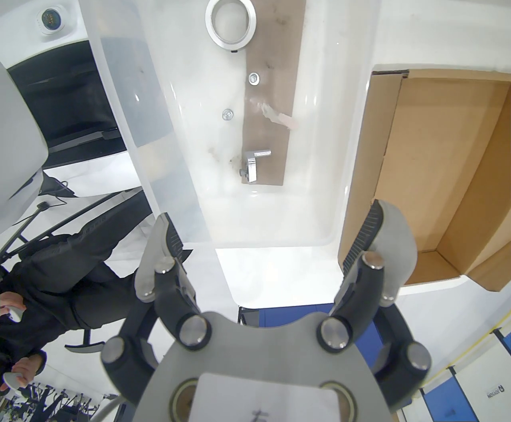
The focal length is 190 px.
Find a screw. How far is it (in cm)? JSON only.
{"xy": [227, 114], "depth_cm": 23.3}
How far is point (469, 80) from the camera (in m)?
0.21
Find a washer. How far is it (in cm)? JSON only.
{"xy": [254, 78], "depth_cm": 21.3}
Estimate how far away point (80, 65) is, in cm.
46.0
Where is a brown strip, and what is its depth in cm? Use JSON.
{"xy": [275, 60], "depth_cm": 20.5}
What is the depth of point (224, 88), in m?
0.22
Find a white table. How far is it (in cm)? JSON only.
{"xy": [191, 80], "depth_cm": 21.2}
